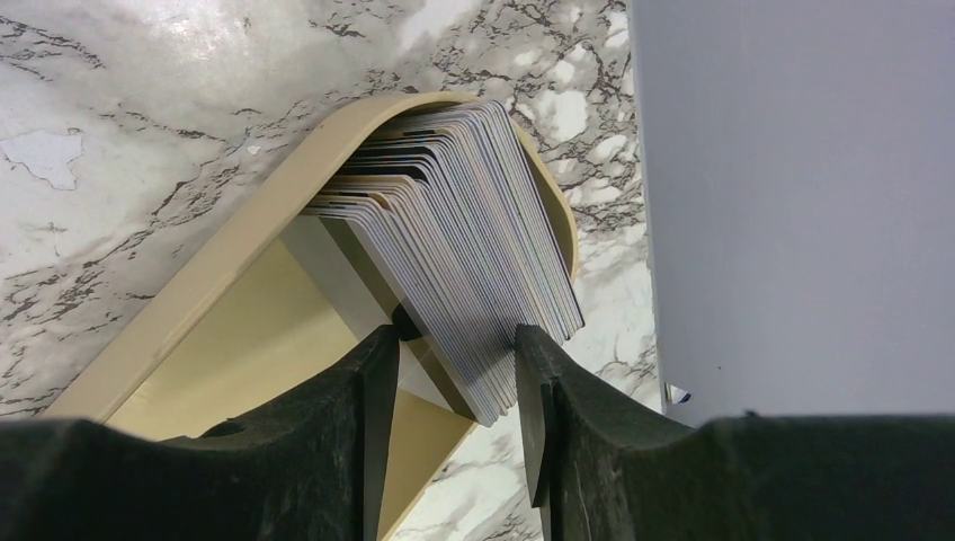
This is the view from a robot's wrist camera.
The tan oval dish near (225, 259): left or right of the hand?
Left!
What's the z-distance of the tan oval dish near (225, 259) from the camera (millimeters)?
Estimated at 122 mm.
